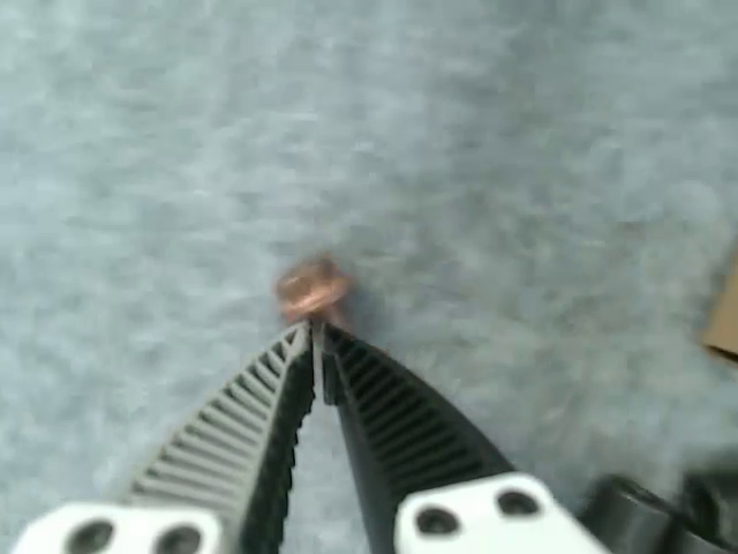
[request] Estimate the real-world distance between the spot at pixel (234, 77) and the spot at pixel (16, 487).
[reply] 4.5 in
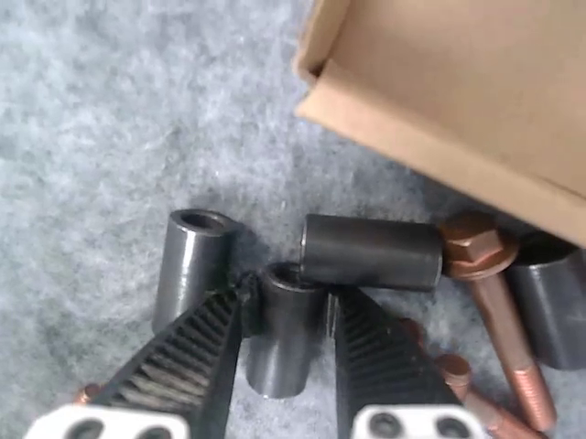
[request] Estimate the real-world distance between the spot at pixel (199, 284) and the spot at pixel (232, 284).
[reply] 0.5 in
